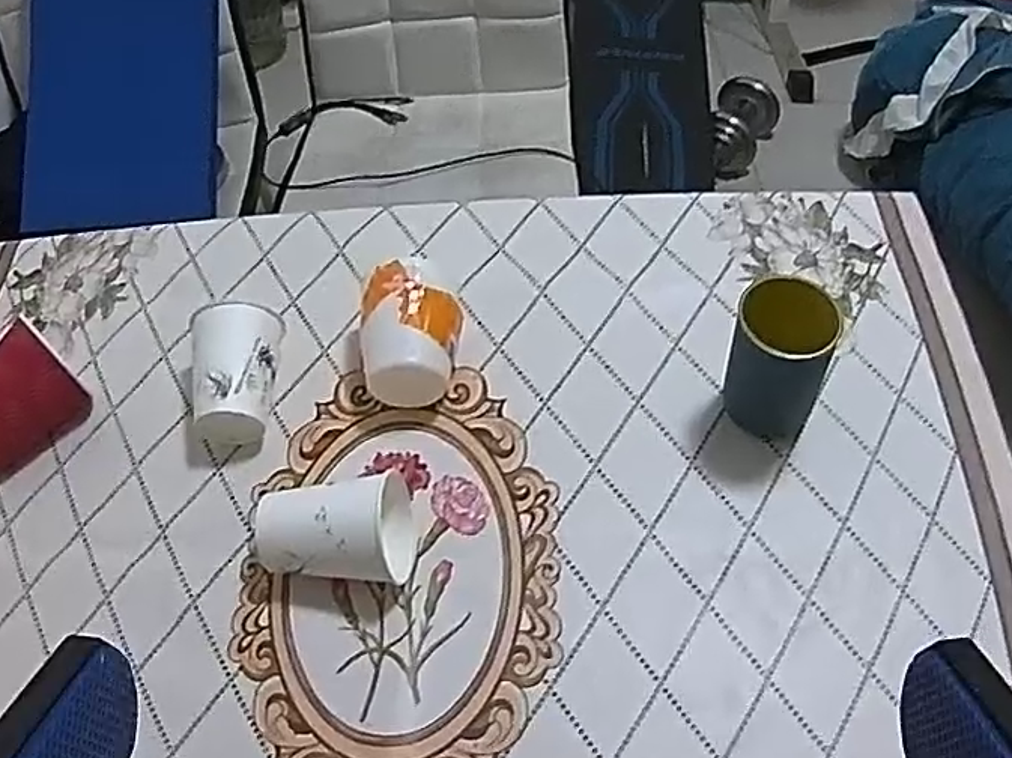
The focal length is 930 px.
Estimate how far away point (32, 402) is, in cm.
61.4
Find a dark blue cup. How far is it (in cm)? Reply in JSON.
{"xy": [781, 355], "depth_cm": 55.2}
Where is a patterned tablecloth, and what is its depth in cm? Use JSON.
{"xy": [675, 713], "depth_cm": 51.9}
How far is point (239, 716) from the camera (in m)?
0.525
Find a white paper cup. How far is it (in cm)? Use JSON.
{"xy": [333, 533], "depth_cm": 53.7}
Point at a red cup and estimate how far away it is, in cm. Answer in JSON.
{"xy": [17, 400], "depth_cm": 60.7}
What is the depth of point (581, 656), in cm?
54.4
